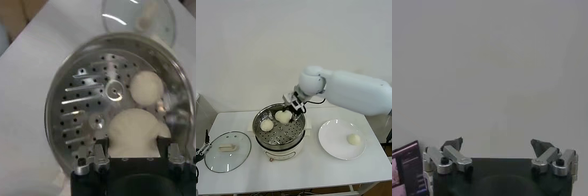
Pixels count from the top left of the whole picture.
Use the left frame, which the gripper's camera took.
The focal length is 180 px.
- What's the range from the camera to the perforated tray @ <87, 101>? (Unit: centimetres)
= 36.0
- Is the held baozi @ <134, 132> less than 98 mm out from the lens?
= Nope
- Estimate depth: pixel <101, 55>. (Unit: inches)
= 15.0
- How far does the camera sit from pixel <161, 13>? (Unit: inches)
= 24.4
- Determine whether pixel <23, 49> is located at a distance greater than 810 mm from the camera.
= Nope
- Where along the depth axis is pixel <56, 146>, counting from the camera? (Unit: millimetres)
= 332
